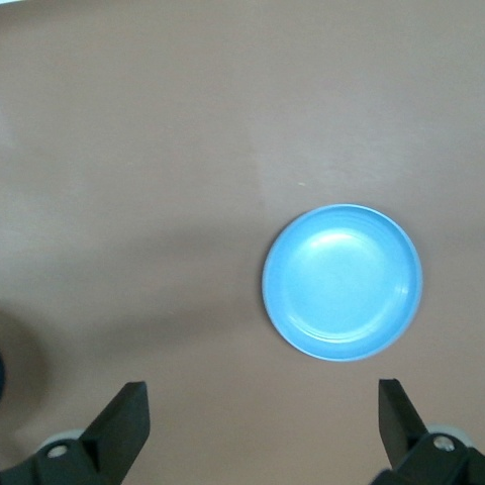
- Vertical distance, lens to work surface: 49 cm.
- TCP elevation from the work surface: 33 cm.
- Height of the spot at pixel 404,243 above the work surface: 2 cm.
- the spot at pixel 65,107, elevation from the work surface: 0 cm.
